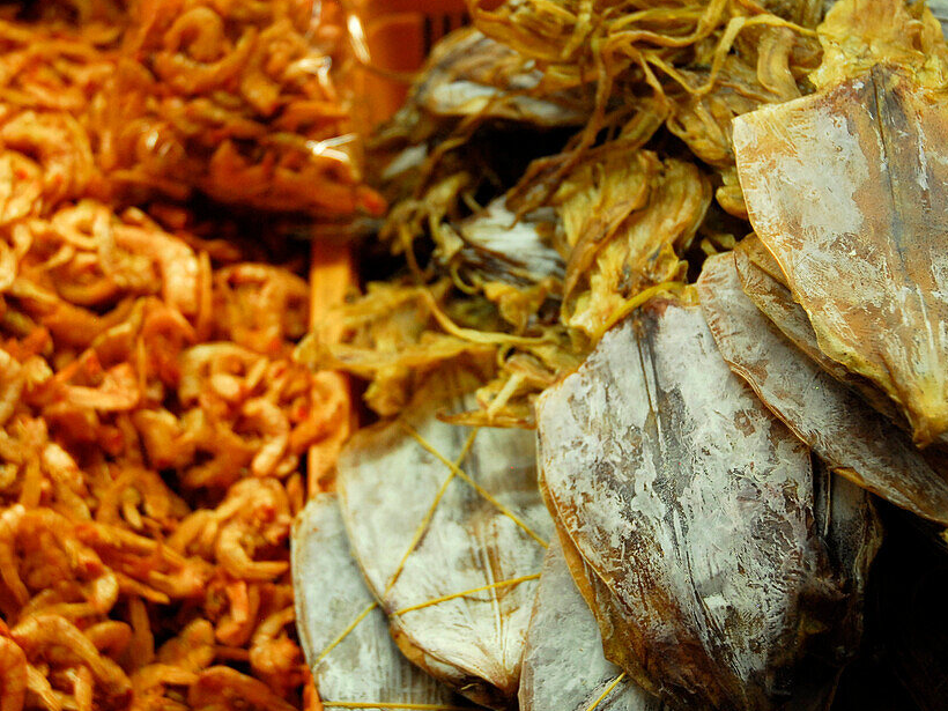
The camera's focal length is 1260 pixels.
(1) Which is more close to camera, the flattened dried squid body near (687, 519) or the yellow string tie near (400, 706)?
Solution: The flattened dried squid body is nearer.
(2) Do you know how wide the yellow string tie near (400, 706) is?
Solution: I'd put it at 0.3 centimetres.
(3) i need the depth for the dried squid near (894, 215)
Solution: 55.0 centimetres from the camera.
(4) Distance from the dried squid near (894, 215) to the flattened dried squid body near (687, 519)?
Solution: Looks like 16.2 centimetres.
